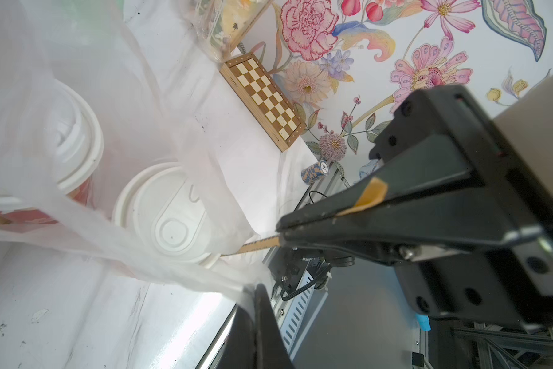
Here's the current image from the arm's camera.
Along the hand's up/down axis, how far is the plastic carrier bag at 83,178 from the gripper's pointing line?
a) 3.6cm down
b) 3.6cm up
b)

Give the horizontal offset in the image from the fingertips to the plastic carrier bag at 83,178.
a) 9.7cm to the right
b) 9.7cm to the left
b)

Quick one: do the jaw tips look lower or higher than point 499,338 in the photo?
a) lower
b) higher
b)

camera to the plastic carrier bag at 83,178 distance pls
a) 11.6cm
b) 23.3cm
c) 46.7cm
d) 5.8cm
a)

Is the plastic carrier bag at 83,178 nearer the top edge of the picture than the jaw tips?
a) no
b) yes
b)

